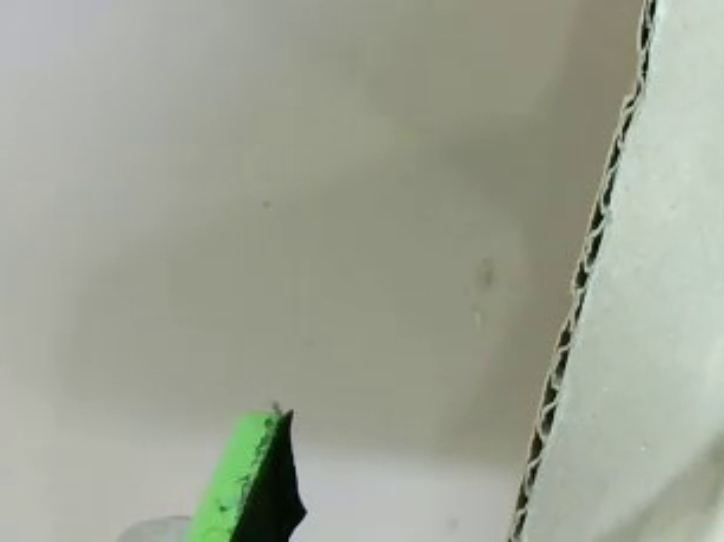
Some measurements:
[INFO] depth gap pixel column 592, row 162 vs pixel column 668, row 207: 15.5 cm.
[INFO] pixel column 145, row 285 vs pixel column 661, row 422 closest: Pixel column 661, row 422.
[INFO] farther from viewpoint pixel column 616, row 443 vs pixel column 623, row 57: Pixel column 623, row 57.
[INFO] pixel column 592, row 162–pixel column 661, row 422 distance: 15.8 cm.
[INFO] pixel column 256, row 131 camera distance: 25.5 cm.
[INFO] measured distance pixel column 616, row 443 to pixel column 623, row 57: 17.6 cm.
